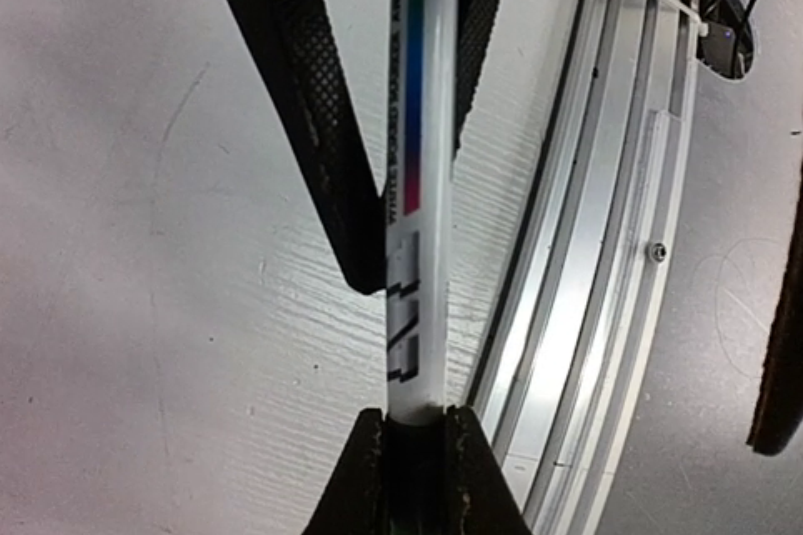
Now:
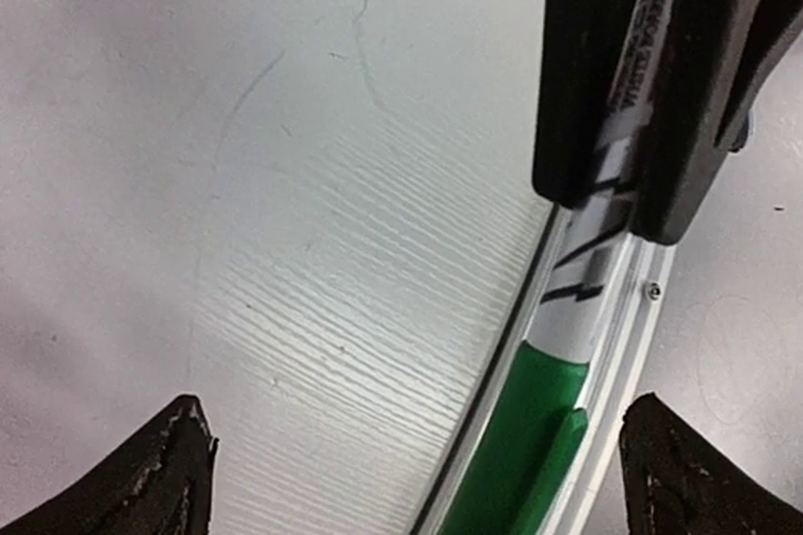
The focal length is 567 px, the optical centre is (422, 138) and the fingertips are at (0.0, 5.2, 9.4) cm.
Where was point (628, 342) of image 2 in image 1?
[635, 310]
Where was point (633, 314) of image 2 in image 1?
[638, 279]
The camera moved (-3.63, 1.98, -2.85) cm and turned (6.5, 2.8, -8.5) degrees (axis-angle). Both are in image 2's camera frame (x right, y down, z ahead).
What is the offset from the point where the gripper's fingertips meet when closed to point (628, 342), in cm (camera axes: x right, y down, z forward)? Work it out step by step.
In image 1: (635, 310)
Lens distortion: large, but it mostly cancels out here
With the camera's turn undone = (635, 310) rotated by (-6.5, -2.8, 8.5) degrees = (580, 408)
Shift in y = 408 - 342 = 66 px
Pixels from centre = 408 - 138 = 270 px
Depth = (focal length * move down - pixels from centre * move ahead) / shift = (567 * 1.98 - 270 * (-2.85)) / 66 = (1122.66 - (-769.5)) / 66 = 1892.16 / 66 = 28.7 cm
Right of the camera: about 11.4 cm
Down from the camera: about 11.3 cm
Offset = (right, down, depth) - fingertips = (11.4, 11.3, 28.7) - (0.0, 5.2, 9.4) = (11.4, 6.1, 19.3) cm
Between the fingers? no
